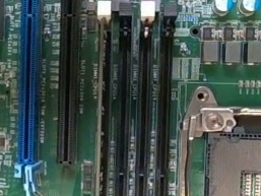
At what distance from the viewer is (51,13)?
20.9 centimetres

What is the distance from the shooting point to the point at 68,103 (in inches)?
8.04

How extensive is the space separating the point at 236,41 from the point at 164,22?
3.8 cm

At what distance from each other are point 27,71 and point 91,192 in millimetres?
72

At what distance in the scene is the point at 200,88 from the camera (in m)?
0.21

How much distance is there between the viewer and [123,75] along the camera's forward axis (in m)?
0.21

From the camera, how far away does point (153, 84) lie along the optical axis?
20.8cm

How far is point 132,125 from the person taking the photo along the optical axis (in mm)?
208

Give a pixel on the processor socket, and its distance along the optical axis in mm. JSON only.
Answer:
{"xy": [258, 189], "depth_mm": 209}

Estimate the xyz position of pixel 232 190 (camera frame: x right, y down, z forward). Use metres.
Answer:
(0.050, 0.046, 0.208)

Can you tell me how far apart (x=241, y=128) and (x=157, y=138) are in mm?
41

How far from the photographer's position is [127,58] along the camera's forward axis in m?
0.21

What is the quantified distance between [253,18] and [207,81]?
3.8 centimetres

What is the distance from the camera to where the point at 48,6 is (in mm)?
209

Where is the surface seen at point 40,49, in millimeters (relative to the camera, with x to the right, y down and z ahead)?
(-48, -26, 208)
